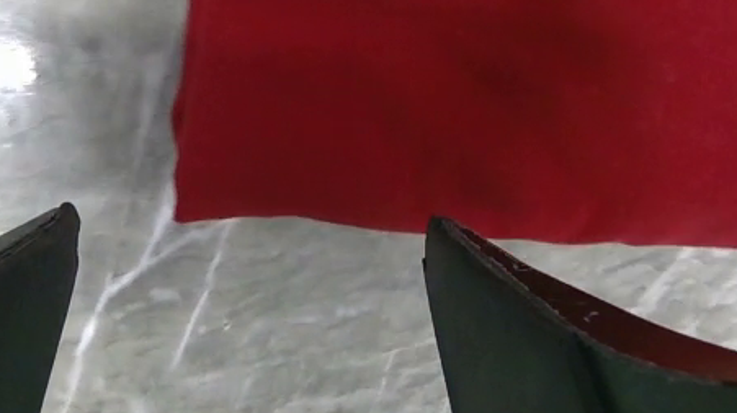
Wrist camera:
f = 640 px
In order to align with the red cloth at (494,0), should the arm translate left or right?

Right.

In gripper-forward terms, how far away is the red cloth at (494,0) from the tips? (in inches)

2 in.

